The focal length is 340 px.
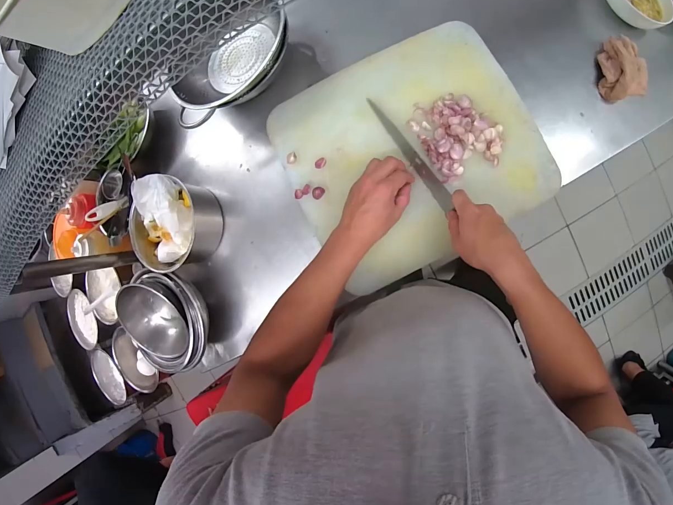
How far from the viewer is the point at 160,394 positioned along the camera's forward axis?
158.0 cm

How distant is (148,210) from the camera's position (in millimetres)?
515

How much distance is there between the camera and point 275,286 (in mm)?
584

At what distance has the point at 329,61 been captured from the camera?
530mm

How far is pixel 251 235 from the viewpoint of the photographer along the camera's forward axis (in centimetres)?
58.5

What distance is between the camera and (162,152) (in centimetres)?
61.4

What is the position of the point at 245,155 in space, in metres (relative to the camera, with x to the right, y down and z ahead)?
(-0.168, -0.170, 0.585)

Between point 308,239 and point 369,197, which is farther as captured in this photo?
point 308,239

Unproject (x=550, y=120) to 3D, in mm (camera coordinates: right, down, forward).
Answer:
(354, -222, 460)

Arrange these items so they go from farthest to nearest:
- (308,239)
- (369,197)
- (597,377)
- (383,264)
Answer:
1. (308,239)
2. (383,264)
3. (369,197)
4. (597,377)

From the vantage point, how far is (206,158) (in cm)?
60.0

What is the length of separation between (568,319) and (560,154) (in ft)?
0.966

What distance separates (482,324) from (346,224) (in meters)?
0.214

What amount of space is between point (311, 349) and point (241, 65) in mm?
480

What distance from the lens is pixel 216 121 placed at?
1.962 ft

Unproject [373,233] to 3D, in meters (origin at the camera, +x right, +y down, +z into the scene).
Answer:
(0.048, -0.024, 0.439)

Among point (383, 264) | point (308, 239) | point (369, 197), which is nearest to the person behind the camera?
point (369, 197)

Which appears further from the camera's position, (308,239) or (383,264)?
(308,239)

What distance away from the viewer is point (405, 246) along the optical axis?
493mm

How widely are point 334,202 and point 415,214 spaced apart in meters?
0.123

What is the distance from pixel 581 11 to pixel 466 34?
0.280 m

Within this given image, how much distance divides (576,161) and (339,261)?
0.421 metres

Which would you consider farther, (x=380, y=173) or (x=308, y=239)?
(x=308, y=239)
